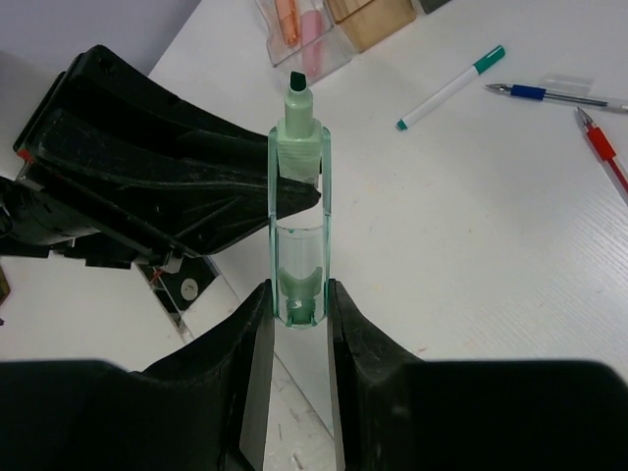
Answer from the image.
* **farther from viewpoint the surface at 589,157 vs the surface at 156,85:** The surface at 589,157.
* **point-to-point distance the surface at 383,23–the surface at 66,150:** 36.9 cm.
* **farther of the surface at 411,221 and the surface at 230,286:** The surface at 230,286.
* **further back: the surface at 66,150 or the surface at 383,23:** The surface at 383,23.
